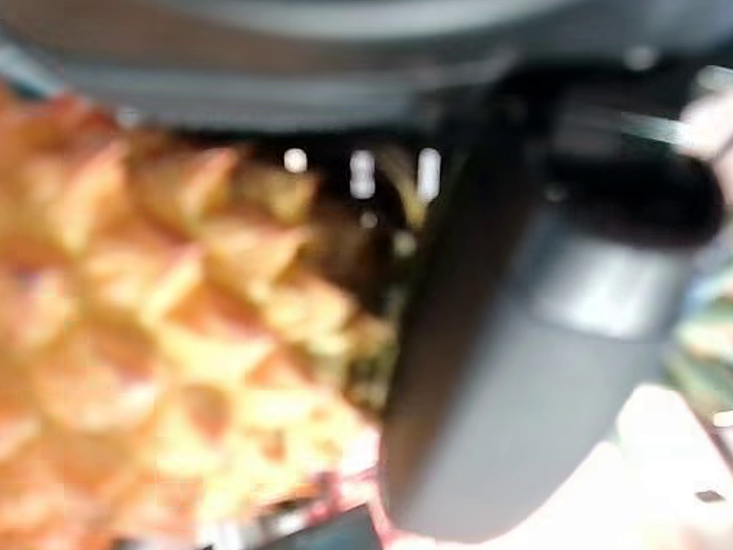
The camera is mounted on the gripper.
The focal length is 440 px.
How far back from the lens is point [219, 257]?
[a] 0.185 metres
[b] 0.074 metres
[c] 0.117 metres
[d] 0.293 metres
[b] 0.074 metres
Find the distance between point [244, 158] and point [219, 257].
0.018 metres
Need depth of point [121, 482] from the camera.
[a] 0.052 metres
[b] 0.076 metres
[b] 0.076 metres
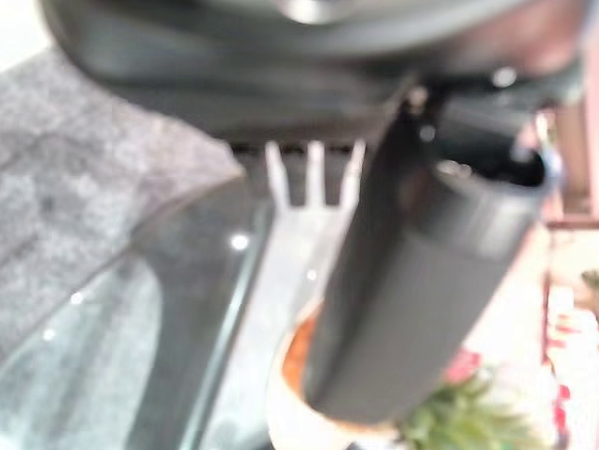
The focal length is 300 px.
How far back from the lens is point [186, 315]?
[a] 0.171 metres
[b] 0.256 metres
[b] 0.256 metres
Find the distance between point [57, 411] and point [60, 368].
0.028 metres
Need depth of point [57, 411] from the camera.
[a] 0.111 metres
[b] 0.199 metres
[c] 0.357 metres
[b] 0.199 metres
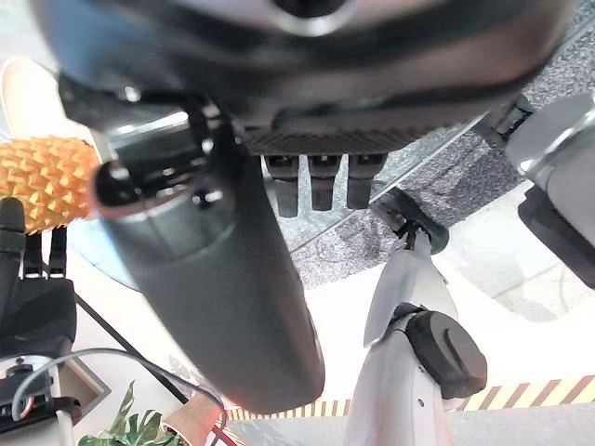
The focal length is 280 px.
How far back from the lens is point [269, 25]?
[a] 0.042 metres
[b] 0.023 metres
[a] 0.042 metres
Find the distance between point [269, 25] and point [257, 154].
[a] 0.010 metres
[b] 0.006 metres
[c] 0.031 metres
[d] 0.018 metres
[c] 0.031 metres
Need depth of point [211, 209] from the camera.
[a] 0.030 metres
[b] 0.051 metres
[b] 0.051 metres
